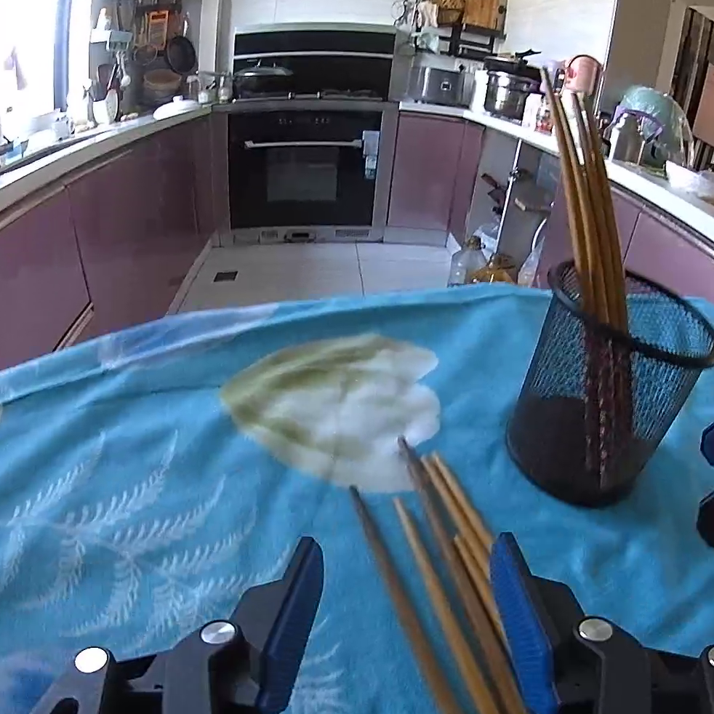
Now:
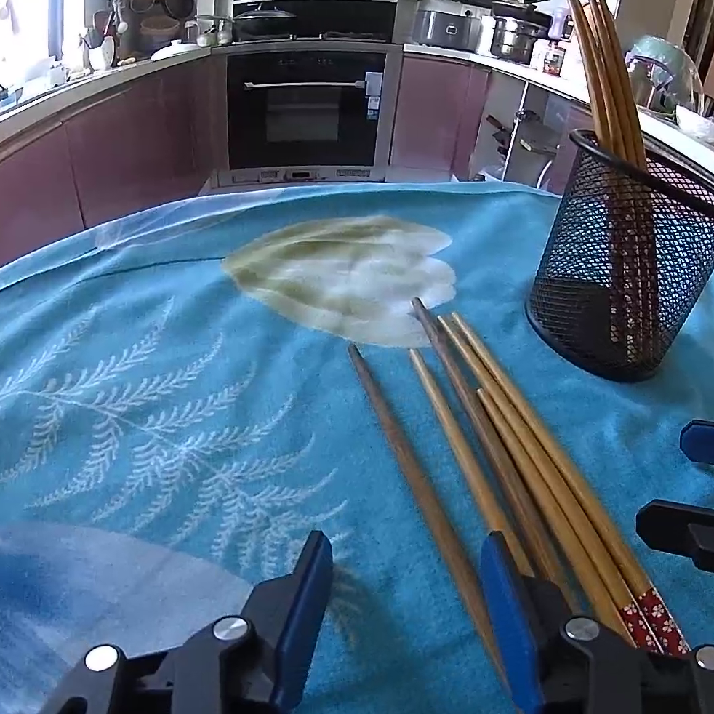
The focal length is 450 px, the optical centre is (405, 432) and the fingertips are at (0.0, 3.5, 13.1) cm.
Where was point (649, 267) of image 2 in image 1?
[623, 409]
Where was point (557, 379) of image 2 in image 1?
[530, 514]
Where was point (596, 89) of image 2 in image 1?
[576, 212]
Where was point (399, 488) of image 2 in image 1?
[384, 631]
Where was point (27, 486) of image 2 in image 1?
[59, 615]
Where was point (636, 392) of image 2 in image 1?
[607, 517]
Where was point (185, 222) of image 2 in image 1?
[183, 344]
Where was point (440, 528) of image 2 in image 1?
[421, 658]
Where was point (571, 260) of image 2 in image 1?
[551, 391]
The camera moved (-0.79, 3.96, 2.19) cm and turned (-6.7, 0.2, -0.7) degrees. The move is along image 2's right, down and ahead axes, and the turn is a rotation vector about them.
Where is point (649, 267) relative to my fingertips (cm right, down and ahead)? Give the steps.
Match in image 1: (623, 409)
Lens distortion: too large to triangulate
Depth: about 15.9 cm
Right of the camera: about 10.2 cm
Down from the camera: about -6.9 cm
From the fingertips = (right, down, depth) - fingertips = (10.2, -6.9, 15.9) - (0.0, 3.5, 13.1) = (10.2, -10.4, 2.8) cm
Between the fingers? no
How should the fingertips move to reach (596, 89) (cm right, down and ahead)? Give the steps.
Match in image 1: (576, 212)
Lens distortion: too large to triangulate
Depth: about 15.6 cm
Right of the camera: about 9.4 cm
Down from the camera: about -16.8 cm
From the fingertips = (right, down, depth) - fingertips = (9.4, -16.8, 15.6) - (0.0, 3.5, 13.1) = (9.4, -20.3, 2.5) cm
Between the fingers? no
